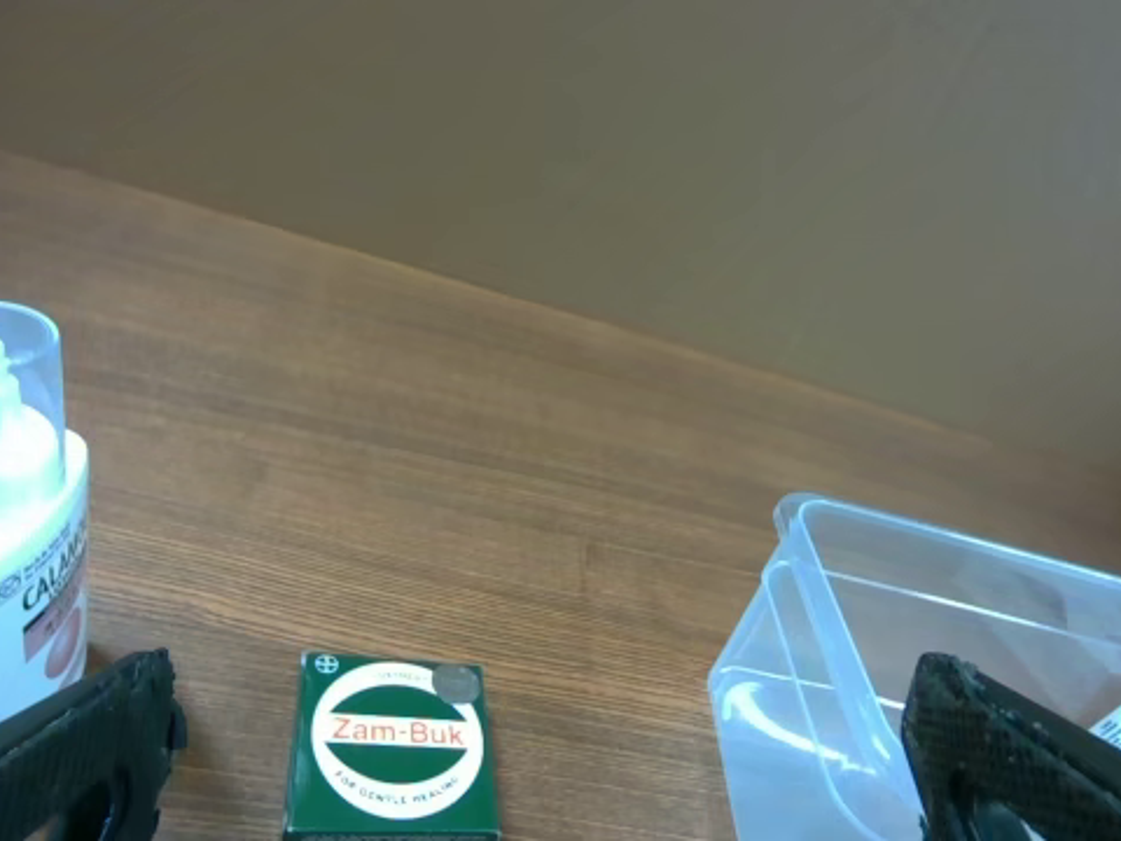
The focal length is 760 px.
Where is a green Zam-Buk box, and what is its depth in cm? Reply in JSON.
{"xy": [391, 755], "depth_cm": 23.6}
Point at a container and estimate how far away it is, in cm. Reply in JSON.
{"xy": [883, 592], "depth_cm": 31.8}
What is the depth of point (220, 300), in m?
0.48
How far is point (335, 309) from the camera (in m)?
0.51
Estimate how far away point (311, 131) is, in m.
0.55
